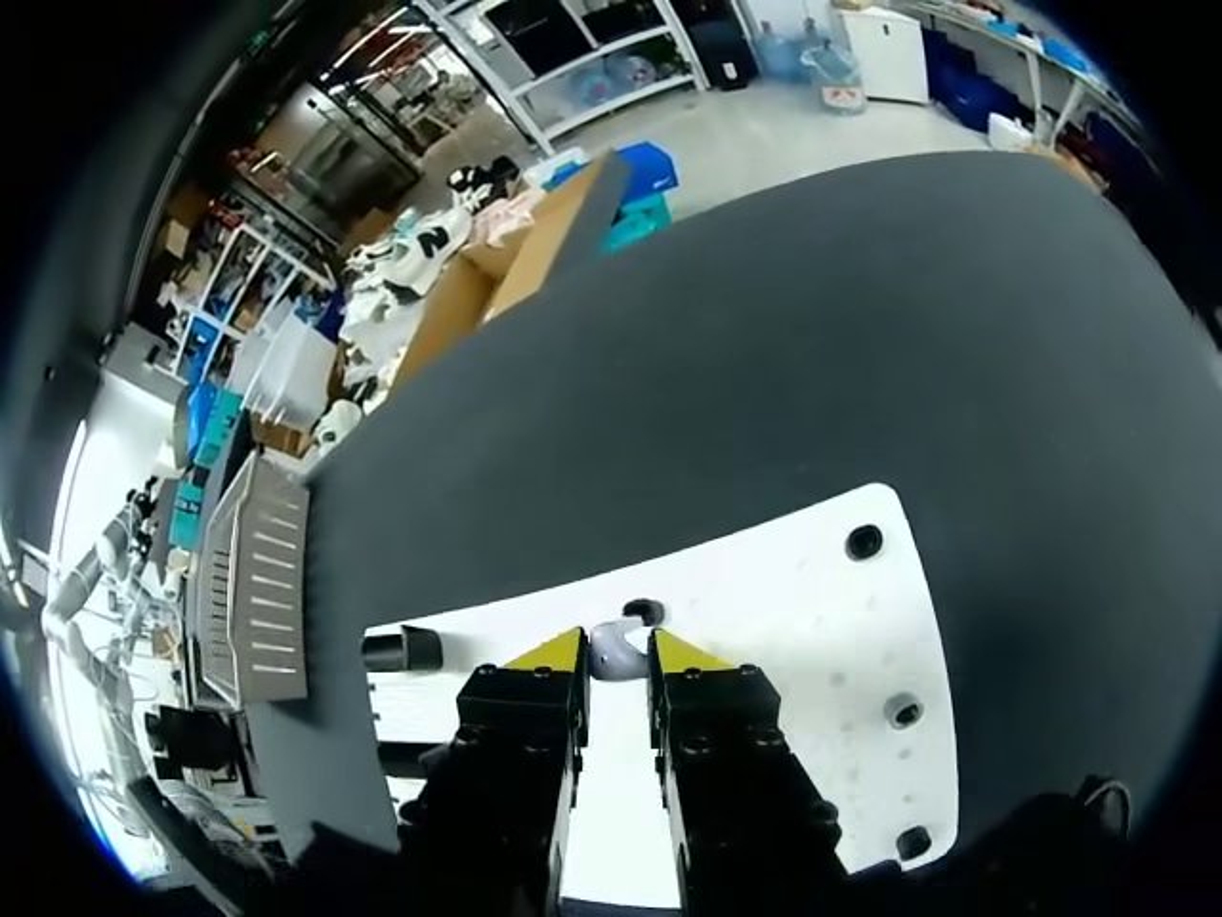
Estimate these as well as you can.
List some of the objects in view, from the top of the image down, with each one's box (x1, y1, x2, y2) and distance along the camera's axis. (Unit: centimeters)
- cardboard box: [393, 153, 628, 388]; 67.9 cm
- cardboard box: [338, 208, 397, 256]; 192.6 cm
- white storage bin: [244, 315, 336, 432]; 111.6 cm
- cardboard box: [250, 416, 313, 457]; 131.2 cm
- white board with holes: [370, 483, 959, 907]; 11.8 cm
- black cylinder: [361, 625, 443, 672]; 15.0 cm

